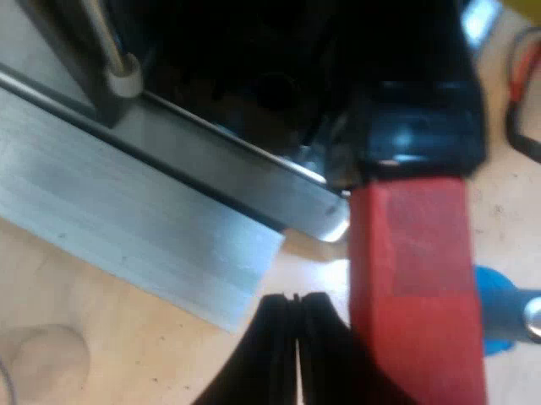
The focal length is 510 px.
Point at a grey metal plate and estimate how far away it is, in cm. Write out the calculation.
Position in the image: (81, 194)
Edge pixels: (90, 261), (142, 163)
Apparent size = √((142 − 90)² + (261 − 163)²) = 111 px
Actual size ≈ 4.9 cm
Distance from the camera = focal length × actual size / apparent size = 510 × 4.9 / 111 = 22.5 cm
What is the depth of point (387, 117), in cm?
8.6
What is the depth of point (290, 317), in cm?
10.5
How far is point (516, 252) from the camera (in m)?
0.30
